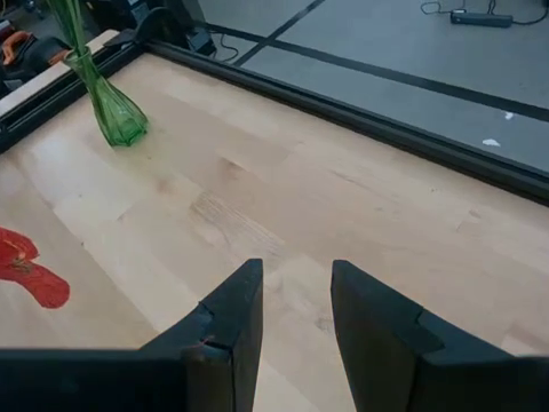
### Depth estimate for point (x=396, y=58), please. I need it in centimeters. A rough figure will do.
194 cm

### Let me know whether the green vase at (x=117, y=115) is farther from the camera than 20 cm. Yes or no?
yes

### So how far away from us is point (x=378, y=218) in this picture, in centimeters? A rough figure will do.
35 cm

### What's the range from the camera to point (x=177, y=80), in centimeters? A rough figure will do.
59 cm

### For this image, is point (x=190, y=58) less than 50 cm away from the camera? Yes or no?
no

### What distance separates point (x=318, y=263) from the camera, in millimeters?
338 mm

